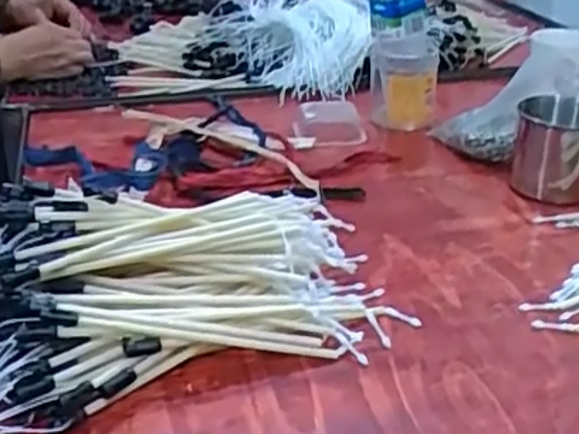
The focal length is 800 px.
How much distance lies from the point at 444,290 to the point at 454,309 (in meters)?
0.03

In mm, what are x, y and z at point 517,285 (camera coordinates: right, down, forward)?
(187, 57, 650)

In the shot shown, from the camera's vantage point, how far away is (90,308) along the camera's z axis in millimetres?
534

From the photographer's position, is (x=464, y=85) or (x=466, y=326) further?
(x=464, y=85)

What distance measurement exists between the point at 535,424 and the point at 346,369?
0.13 m

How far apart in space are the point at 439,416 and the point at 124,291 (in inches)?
9.06

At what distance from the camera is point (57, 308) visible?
51.9 cm

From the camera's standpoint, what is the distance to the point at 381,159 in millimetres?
891

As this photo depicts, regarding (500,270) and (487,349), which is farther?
(500,270)

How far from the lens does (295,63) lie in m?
1.09

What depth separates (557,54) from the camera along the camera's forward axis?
0.92 m

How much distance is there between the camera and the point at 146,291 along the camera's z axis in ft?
1.85

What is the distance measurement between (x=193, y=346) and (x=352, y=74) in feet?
2.11

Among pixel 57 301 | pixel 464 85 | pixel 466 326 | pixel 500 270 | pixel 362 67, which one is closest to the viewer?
pixel 57 301

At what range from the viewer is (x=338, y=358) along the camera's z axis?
0.56 m

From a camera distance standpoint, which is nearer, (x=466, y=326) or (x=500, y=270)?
(x=466, y=326)

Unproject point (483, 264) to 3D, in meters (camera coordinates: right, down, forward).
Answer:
(0.169, 0.041, 0.690)

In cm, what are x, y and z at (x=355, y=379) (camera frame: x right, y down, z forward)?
(4.5, 11.1, 54.3)

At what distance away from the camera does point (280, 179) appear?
0.84 metres

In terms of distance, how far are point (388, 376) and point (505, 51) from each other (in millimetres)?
913

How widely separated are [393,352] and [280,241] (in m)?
0.12

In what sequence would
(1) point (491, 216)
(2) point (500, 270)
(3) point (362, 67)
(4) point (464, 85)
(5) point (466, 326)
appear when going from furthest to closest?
(4) point (464, 85)
(3) point (362, 67)
(1) point (491, 216)
(2) point (500, 270)
(5) point (466, 326)

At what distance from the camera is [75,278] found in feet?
1.82
